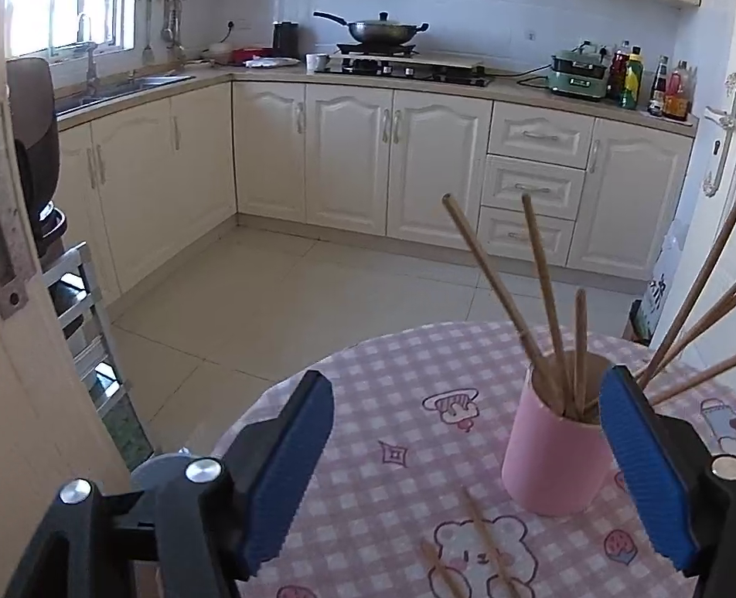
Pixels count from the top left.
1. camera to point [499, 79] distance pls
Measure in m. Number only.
1.92
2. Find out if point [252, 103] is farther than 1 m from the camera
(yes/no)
yes
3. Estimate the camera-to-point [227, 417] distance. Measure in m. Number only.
1.32
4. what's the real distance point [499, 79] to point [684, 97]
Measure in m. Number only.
0.83
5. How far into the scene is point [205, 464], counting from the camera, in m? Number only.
0.08
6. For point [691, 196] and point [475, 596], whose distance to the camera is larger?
point [691, 196]
